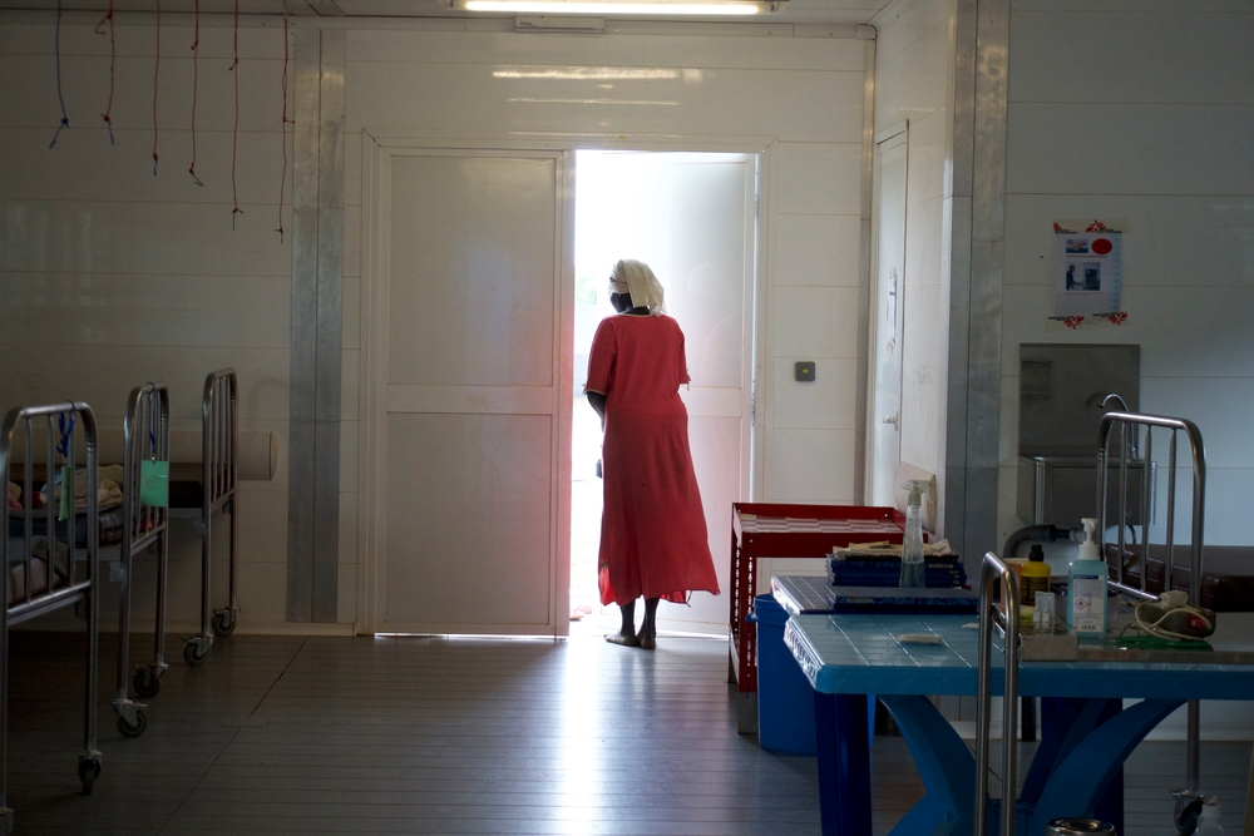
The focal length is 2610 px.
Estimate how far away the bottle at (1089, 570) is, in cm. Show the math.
Opposite edges: (1088, 518), (1086, 634)
Actual size ~ 25.1 cm
Size in the image = sqrt((1088 - 1086)**2 + (634 - 518)**2) = 116 px
Depth = focal length * actual size / size in the image = 2610 * 25.1 / 116 = 564.8 cm
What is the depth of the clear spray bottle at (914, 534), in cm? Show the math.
Opposite edges: (915, 480), (912, 587)
Actual size ~ 26.1 cm
Size in the image = sqrt((915 - 912)**2 + (587 - 480)**2) = 107 px
Depth = focal length * actual size / size in the image = 2610 * 26.1 / 107 = 636.6 cm
